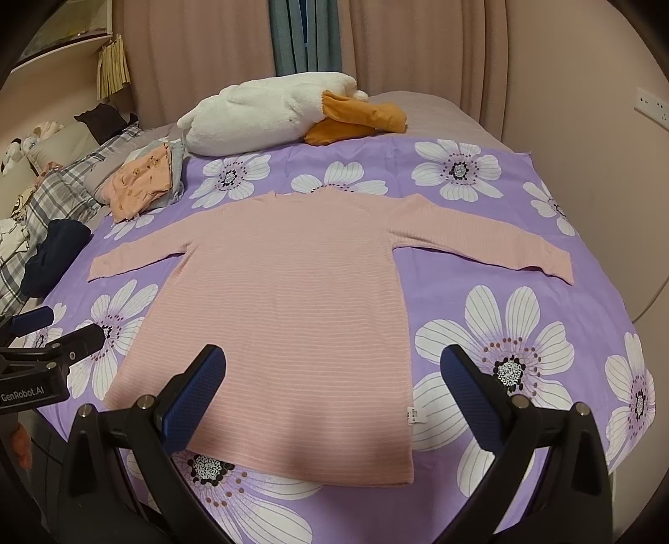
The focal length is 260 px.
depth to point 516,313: 0.28 metres.
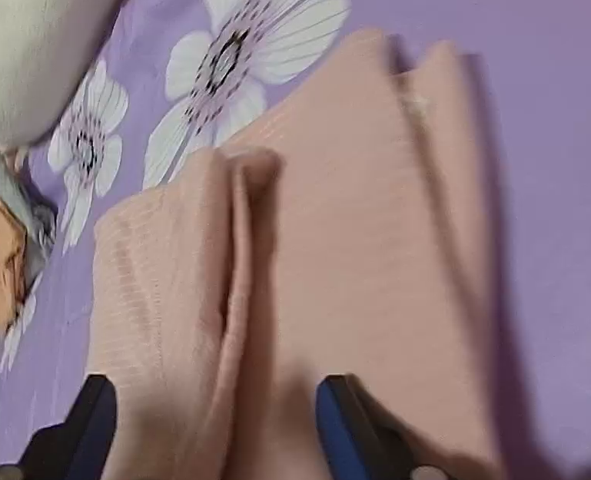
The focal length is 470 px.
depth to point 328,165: 0.17 metres.
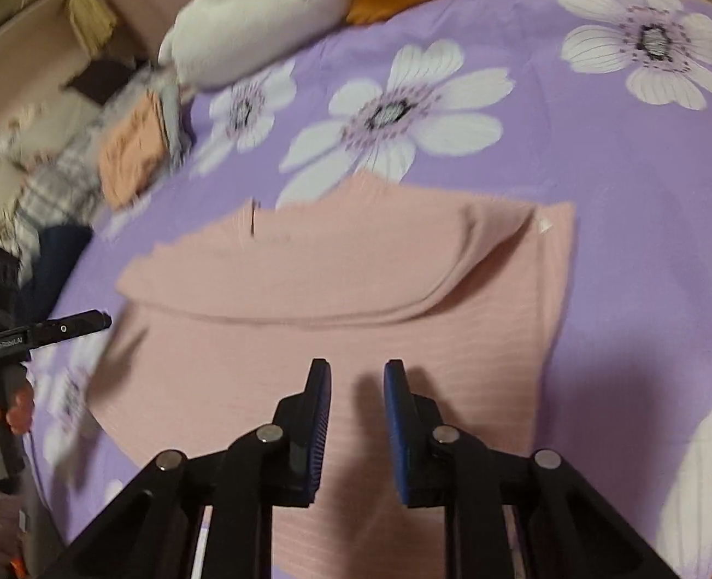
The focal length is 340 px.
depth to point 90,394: 0.28 metres.
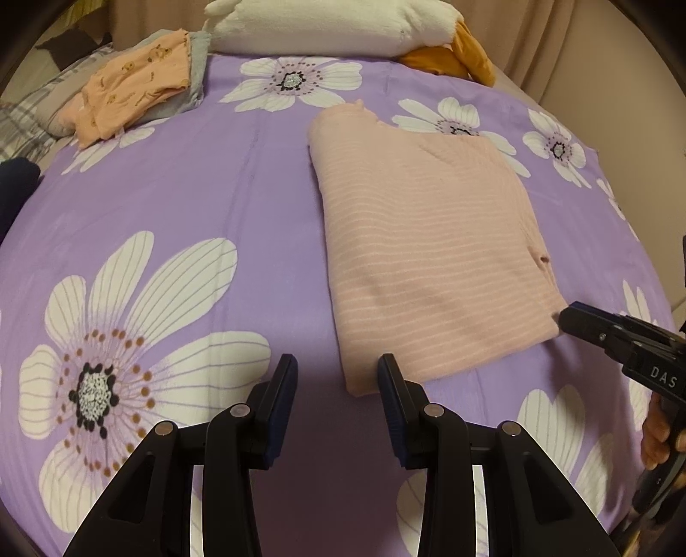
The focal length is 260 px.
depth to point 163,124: 0.29 metres.
